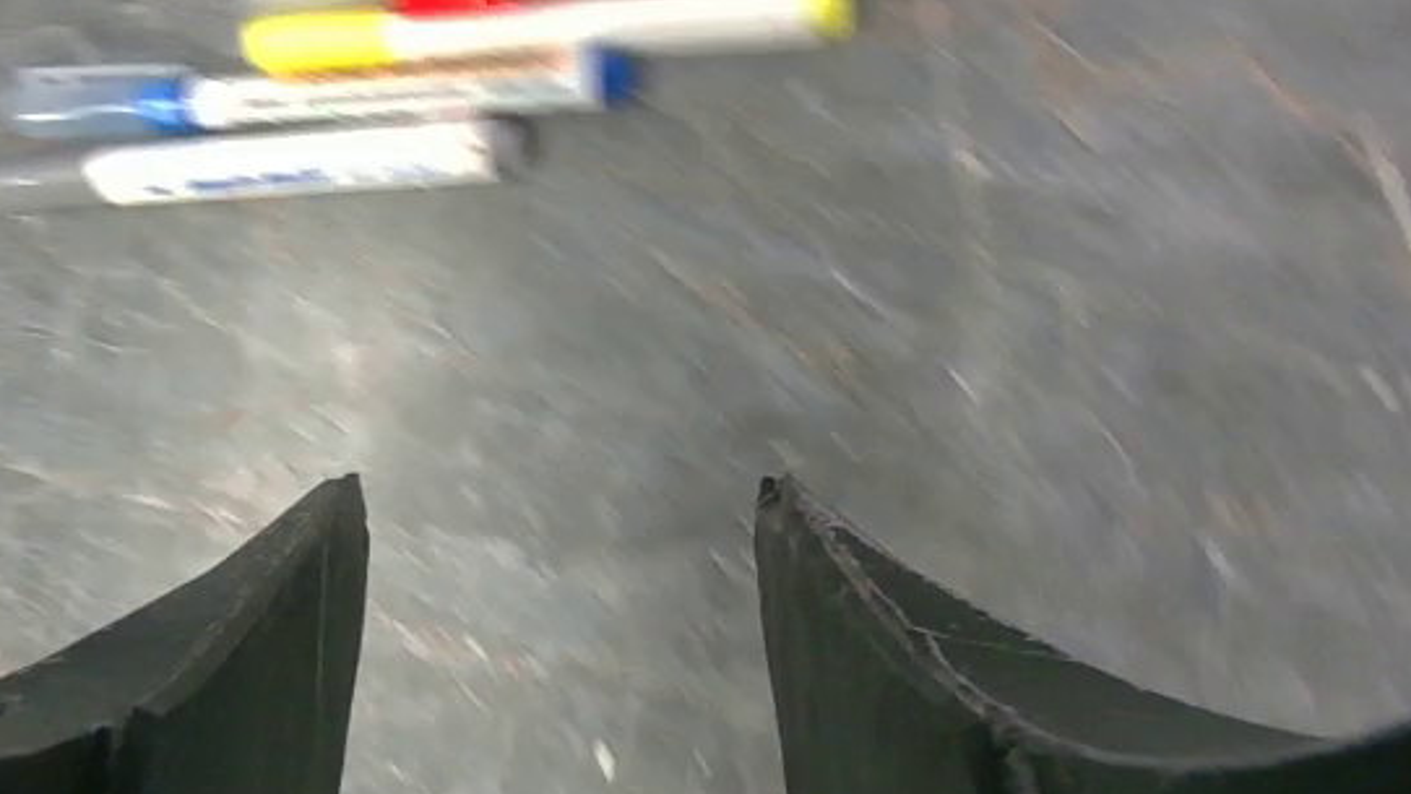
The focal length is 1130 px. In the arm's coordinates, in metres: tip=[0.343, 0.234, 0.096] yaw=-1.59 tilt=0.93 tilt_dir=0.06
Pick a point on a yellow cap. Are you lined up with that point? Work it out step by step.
Yellow cap: at (292, 42)
Spot straight below the gripper: (616, 468)
Offset right in the image: about -0.066 m
Offset up in the image: about 0.089 m
Image right, in the arm's axes = (cos(yaw), sin(yaw)) = (cos(-1.59), sin(-1.59)) = (-0.019, -1.000)
Image up, in the arm's axes = (-sin(yaw), cos(yaw)) = (1.000, -0.019)
Move = offset right * image right + offset up * image up = -0.066 * (-0.019, -1.000) + 0.089 * (1.000, -0.019) = (0.090, 0.064) m
New position = tip + move = (0.343, 0.234) + (0.090, 0.064) = (0.433, 0.298) m
Distance to move = sqrt(0.090^2 + 0.064^2) = 0.110 m
Lined up (within 0.02 m)? 0.110 >= 0.02, so no
